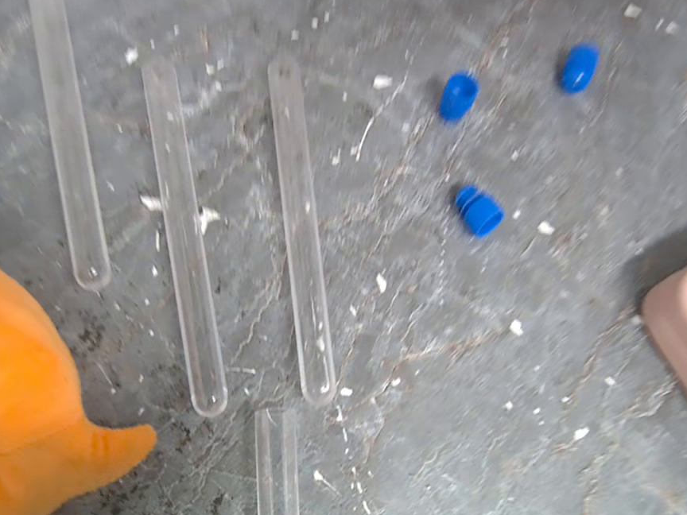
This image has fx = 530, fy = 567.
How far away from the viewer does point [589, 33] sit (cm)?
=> It's about 31.0 centimeters away.
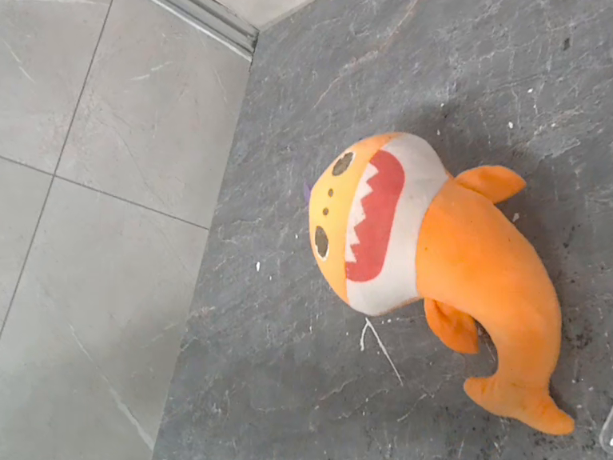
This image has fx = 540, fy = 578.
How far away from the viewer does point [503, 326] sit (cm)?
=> It's about 29.4 centimeters away.
